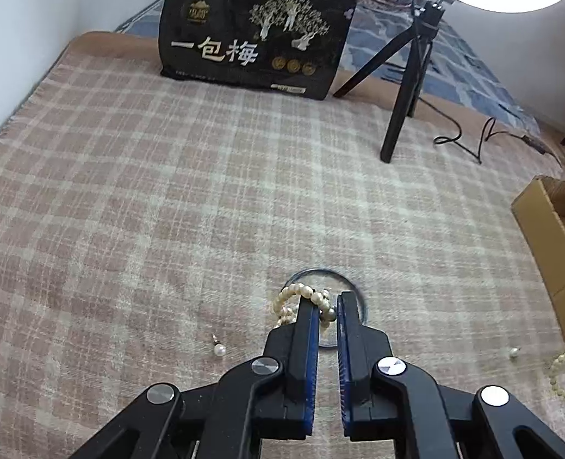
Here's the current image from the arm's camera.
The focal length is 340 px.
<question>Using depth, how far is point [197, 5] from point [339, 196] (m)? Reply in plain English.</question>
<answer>They're about 0.289 meters apart.</answer>
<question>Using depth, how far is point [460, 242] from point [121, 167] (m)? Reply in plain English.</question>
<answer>They're about 0.359 meters apart.</answer>
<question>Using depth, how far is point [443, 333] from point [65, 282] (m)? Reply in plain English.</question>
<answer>They're about 0.314 meters apart.</answer>
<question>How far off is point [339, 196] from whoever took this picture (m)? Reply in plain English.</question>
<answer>I'd say 0.333 meters.</answer>
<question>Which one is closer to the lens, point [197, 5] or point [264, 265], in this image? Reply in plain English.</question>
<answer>Point [264, 265], by the look of it.</answer>
